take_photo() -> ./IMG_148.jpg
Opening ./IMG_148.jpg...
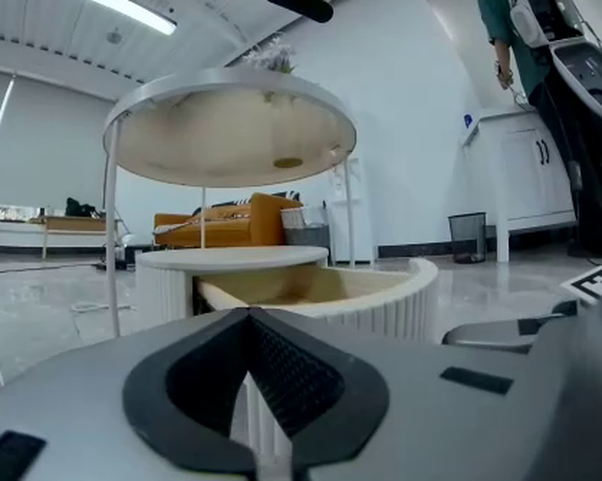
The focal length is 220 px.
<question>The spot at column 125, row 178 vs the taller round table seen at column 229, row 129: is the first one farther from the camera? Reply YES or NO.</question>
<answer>YES</answer>
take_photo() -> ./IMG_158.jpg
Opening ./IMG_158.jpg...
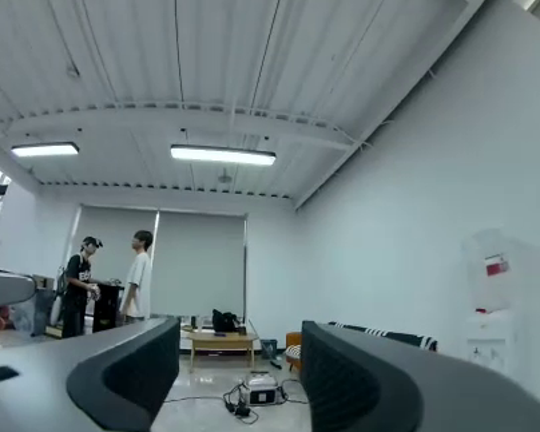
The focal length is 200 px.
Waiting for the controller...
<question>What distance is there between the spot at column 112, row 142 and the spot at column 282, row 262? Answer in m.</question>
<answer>3.13 m</answer>
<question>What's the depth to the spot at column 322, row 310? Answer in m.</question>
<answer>2.72 m</answer>
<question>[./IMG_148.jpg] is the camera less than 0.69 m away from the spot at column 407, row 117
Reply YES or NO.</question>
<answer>NO</answer>
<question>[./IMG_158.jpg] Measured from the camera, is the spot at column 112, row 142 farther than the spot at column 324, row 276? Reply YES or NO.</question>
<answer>NO</answer>
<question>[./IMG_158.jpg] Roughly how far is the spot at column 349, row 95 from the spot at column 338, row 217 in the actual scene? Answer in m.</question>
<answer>1.49 m</answer>
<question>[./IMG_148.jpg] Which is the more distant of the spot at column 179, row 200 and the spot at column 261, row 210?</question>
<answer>The spot at column 179, row 200</answer>
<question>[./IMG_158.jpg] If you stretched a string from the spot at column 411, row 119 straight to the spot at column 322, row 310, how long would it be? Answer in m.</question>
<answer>2.54 m</answer>
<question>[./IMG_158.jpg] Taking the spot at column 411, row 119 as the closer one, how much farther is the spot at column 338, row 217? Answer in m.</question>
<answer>1.06 m</answer>
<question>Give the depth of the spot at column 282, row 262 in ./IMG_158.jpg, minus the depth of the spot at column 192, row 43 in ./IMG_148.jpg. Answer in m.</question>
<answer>1.61 m</answer>
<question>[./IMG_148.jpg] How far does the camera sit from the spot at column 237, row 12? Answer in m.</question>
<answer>1.55 m</answer>
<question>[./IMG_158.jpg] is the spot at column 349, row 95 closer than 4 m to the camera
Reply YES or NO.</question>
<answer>YES</answer>
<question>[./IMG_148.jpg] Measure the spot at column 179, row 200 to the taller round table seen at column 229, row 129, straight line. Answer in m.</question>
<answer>3.05 m</answer>
